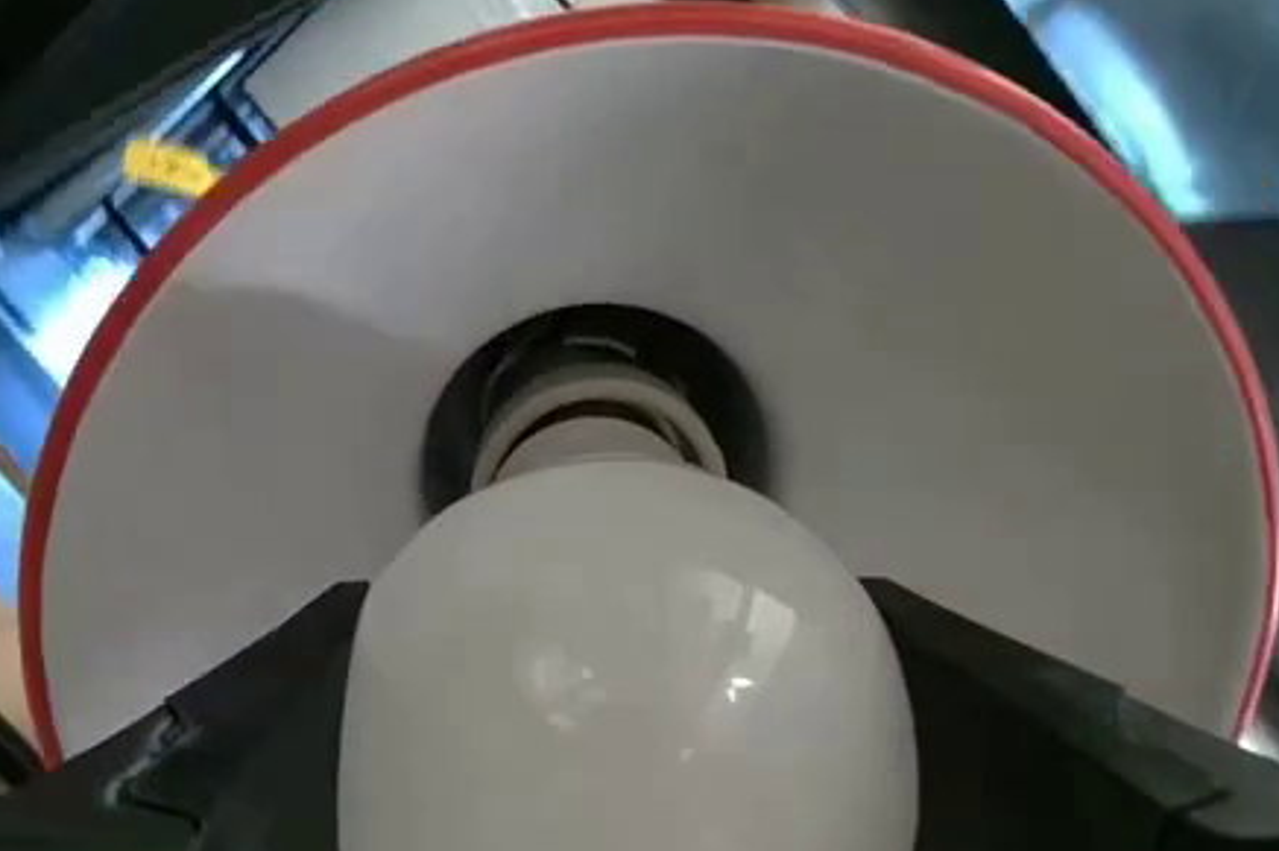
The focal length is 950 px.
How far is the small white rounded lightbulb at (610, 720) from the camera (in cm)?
8.8
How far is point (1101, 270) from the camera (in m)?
0.133
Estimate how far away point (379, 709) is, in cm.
8.6
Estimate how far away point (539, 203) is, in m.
0.136
